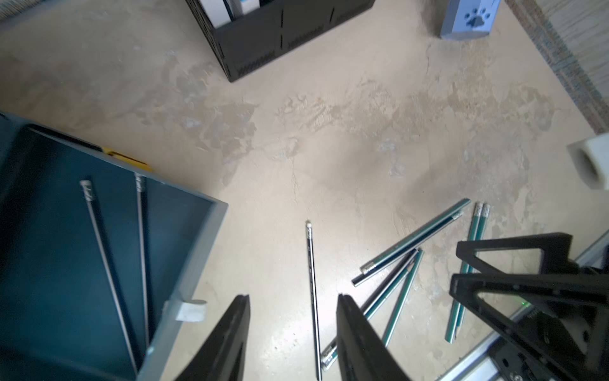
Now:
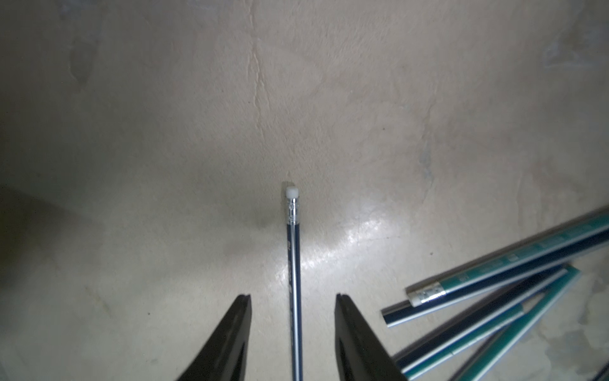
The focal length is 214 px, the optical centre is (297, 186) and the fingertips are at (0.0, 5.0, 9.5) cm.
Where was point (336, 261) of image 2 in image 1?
[329, 256]
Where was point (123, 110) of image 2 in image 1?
[241, 195]
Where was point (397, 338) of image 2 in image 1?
[360, 293]
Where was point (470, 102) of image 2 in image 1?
[369, 189]
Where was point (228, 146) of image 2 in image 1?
[283, 208]
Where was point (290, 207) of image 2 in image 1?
[308, 231]
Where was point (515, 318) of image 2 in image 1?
[405, 275]
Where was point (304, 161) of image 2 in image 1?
[312, 212]
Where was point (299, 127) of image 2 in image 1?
[310, 200]
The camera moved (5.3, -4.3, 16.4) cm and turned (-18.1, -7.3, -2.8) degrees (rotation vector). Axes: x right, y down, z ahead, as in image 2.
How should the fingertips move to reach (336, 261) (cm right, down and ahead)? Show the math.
In image 1: (329, 256)
Lens distortion: small, but non-square pixels can throw off triangulation
Estimated depth ~ 12.4 cm
Right of the camera ~ 2.3 cm
Down from the camera ~ 4.1 cm
Offset = (right, down, depth) - fingertips = (2.3, 4.1, 12.4) - (0.0, 5.0, 9.5) = (2.3, -0.9, 2.9) cm
Would closing now pinch that exact spot? no
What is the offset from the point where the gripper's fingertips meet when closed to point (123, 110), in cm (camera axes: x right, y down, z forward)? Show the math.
In image 1: (241, 195)
Lens distortion: small
Corrected for the turn = (241, 195) rotated by (18.1, 7.3, 2.8) degrees = (269, 124)
Shift in x = 269 - 123 = 146 px
Pixels from centre = 269 - 297 = -28 px
Depth = (focal length * move right - pixels from centre * move ahead) / shift = (214 * 5.3 - (-28) * 16.4) / 146 = (1134.2 - (-459.2)) / 146 = 1593.4 / 146 = 10.9 cm
Right of the camera ~ -8.9 cm
Down from the camera ~ -3.6 cm
Offset = (right, down, depth) - fingertips = (-8.9, -3.6, 10.9) - (0.0, 5.0, 9.5) = (-8.9, -8.6, 1.4) cm
Would closing now pinch that exact spot? no
